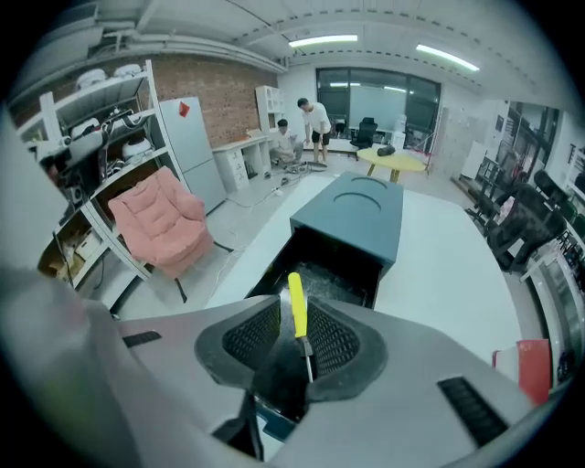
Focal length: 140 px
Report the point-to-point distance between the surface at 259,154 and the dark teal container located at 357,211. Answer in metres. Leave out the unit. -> 2.98
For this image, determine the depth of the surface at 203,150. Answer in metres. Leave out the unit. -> 1.47
